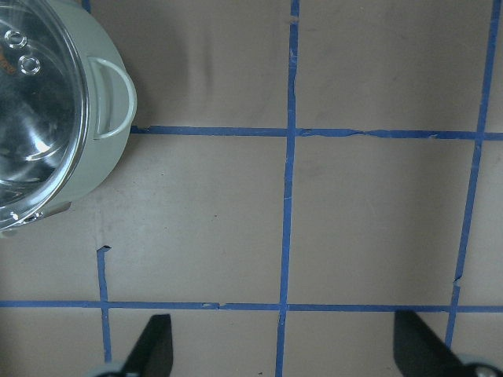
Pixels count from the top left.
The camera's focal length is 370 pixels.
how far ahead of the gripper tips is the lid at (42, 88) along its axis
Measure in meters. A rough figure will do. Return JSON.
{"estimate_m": 0.25}
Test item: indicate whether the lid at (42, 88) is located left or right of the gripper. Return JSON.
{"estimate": "left"}
